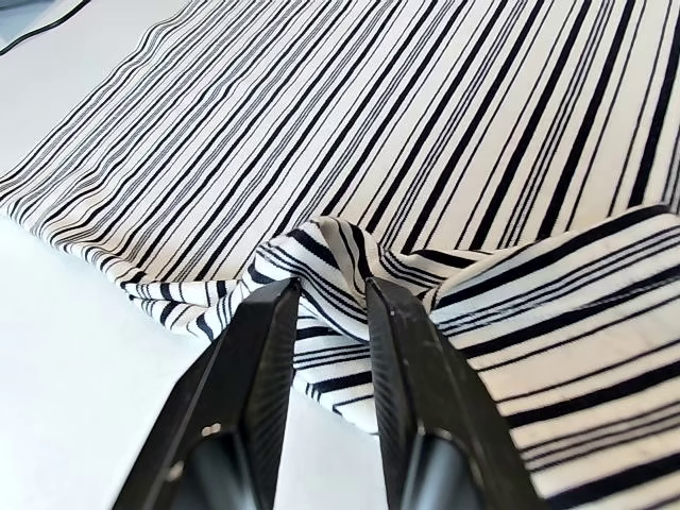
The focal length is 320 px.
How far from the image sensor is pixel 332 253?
11.1cm

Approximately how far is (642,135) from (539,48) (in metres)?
0.075

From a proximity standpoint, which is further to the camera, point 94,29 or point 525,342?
point 94,29

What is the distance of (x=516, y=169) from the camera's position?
5.55 inches

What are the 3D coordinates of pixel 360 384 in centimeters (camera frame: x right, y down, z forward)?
(0.6, 3.8, 11.1)

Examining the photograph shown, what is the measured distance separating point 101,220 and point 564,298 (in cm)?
24.7

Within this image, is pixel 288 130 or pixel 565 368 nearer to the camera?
pixel 565 368

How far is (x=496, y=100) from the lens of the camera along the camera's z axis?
0.162 meters

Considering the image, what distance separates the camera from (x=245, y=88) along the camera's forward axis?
0.227 m

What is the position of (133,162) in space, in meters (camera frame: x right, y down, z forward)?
(-0.144, -0.076, 0.221)

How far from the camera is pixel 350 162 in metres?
0.171

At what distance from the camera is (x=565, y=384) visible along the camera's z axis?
98 millimetres

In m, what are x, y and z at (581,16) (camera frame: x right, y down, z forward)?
(0.130, -0.140, 0.172)

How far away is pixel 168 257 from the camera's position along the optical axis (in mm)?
174

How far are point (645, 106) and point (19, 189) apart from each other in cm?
38.9

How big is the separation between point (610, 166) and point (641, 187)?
0.56 inches

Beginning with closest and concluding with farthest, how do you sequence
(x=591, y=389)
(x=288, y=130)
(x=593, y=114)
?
(x=591, y=389) → (x=593, y=114) → (x=288, y=130)

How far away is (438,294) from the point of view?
11.9cm

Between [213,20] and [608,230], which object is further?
[213,20]

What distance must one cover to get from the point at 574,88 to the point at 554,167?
0.050 metres

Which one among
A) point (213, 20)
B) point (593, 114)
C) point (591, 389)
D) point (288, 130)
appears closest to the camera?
point (591, 389)

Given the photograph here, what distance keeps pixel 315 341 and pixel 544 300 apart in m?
0.081

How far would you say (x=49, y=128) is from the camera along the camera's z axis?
27.0 cm
